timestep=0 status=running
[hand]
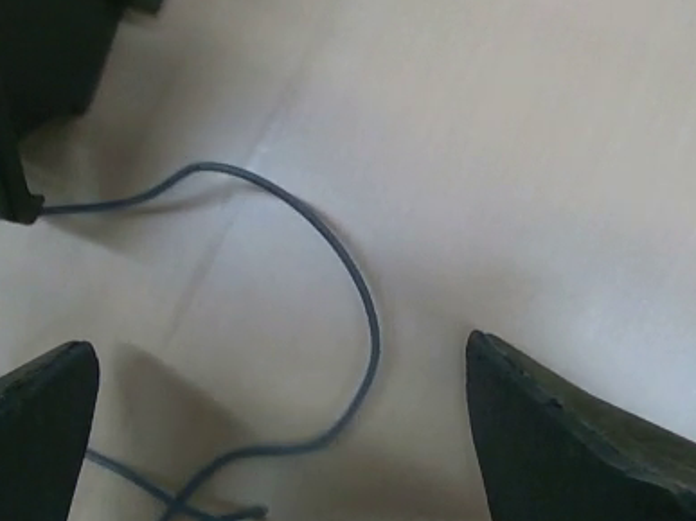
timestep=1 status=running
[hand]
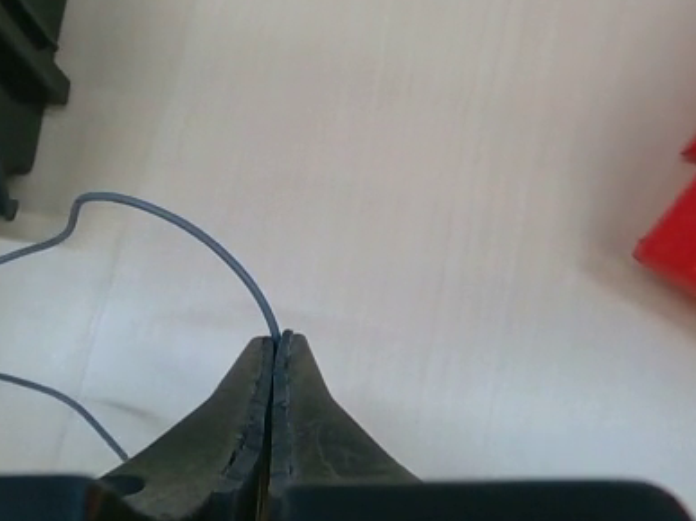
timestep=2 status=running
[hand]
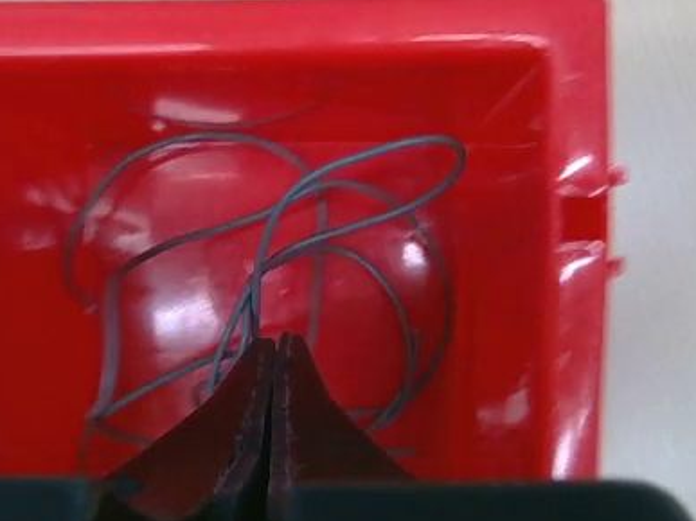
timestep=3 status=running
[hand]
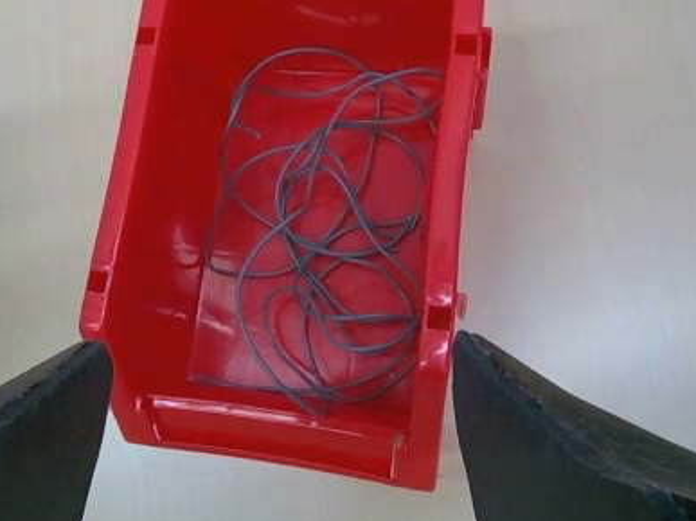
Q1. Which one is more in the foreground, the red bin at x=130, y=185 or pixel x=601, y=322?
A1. The red bin at x=130, y=185.

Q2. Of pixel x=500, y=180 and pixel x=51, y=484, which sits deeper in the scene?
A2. Pixel x=500, y=180.

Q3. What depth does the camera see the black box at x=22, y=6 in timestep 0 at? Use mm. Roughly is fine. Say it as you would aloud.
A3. One hundred thirteen millimetres.

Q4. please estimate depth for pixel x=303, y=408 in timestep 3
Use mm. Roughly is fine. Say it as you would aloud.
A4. Two hundred fifty-one millimetres.

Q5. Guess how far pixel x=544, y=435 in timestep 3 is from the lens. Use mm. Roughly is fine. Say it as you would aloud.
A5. Ninety-four millimetres.

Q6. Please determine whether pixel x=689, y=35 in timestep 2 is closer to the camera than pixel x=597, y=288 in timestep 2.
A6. No.

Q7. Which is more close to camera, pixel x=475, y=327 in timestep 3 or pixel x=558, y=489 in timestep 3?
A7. Pixel x=558, y=489 in timestep 3.

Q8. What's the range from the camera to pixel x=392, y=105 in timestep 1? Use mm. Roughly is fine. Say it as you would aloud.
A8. Two hundred sixty-two millimetres.

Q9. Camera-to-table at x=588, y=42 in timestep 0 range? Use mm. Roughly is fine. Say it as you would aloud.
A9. One hundred fifty millimetres.

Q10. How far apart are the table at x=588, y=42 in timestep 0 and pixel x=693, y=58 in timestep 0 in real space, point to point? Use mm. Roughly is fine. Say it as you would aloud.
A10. Twenty-one millimetres.

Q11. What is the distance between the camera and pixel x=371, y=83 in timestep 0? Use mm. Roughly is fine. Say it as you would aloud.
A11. One hundred fifty-four millimetres.

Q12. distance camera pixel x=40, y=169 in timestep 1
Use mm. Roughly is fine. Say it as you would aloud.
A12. Two hundred fifty-seven millimetres.

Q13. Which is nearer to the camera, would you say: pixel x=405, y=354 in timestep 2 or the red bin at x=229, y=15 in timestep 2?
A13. The red bin at x=229, y=15 in timestep 2.

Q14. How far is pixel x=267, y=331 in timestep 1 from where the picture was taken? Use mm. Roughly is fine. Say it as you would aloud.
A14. Two hundred forty-two millimetres.

